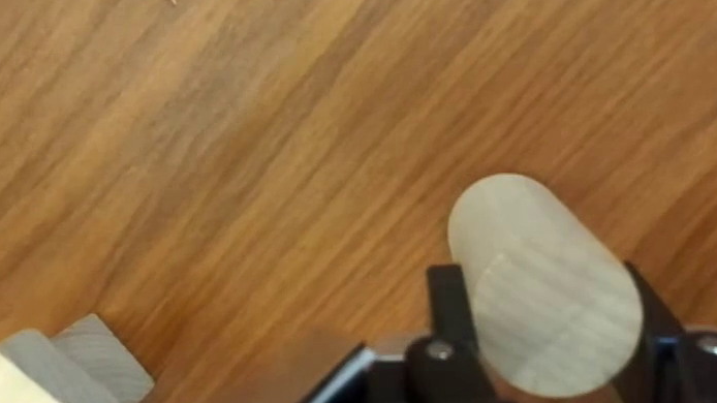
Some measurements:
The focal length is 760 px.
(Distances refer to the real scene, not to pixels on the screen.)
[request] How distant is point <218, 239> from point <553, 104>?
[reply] A string stretched from point <553, 104> to point <218, 239> would measure 0.099 metres.
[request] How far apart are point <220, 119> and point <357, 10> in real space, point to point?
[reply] Straight-line distance, point <220, 119> to point <357, 10>: 0.048 metres.
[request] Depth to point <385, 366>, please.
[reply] From the viewpoint of this photo, point <385, 366> is 0.129 metres away.
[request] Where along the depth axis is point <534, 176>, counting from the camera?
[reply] Point <534, 176> sits 0.197 metres from the camera.
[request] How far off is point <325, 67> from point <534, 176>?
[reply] Point <325, 67> lies at a distance from point <534, 176> of about 0.062 metres.
